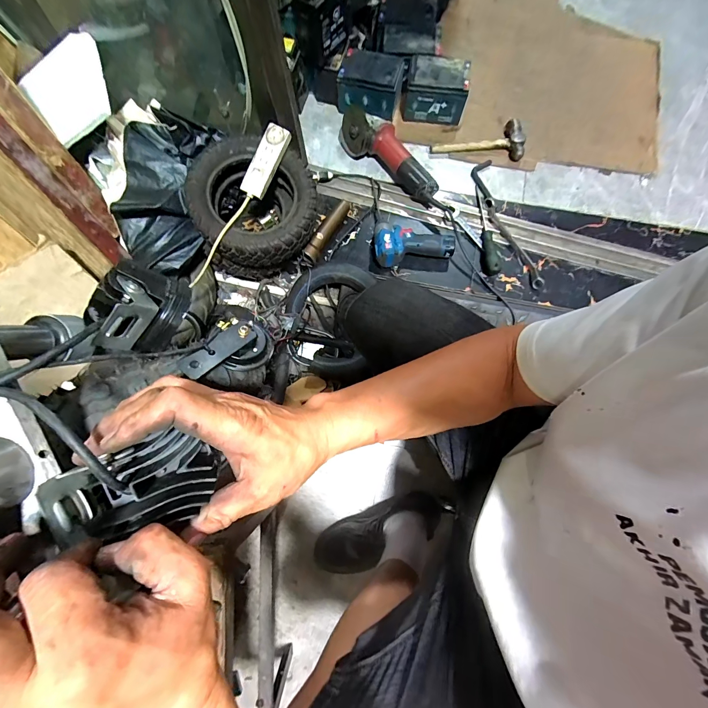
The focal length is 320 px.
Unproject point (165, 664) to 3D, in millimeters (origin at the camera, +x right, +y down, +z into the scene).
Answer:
(-94, 155, 162)

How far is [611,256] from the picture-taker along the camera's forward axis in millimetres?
789

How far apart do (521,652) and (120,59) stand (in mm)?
1306

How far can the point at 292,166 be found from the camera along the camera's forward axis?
2.192ft

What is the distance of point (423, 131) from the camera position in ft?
2.942

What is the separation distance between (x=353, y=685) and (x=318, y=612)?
1.430 feet

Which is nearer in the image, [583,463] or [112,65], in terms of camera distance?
[583,463]

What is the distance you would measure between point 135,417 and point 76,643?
10.9 cm

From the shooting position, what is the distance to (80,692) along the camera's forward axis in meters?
0.137

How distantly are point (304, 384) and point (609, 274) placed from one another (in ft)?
2.548

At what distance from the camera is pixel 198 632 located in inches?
7.18

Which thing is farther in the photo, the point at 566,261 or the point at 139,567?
the point at 566,261

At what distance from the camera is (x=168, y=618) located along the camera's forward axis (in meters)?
0.172

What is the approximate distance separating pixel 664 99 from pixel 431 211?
0.722m

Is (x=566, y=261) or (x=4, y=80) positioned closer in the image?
(x=4, y=80)

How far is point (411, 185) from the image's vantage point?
802mm

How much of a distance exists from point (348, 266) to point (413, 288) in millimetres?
349

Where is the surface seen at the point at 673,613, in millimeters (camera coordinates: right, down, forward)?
(182, 148, 185)

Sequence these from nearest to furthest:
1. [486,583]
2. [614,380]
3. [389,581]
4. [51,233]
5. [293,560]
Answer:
[614,380], [486,583], [389,581], [51,233], [293,560]

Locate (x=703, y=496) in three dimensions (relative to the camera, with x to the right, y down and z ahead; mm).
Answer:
(193, 79, 178)

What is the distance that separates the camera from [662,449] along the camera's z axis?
21.0 centimetres

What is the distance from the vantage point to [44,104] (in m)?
0.640

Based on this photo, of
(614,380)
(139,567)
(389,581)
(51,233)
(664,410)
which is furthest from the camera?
(51,233)
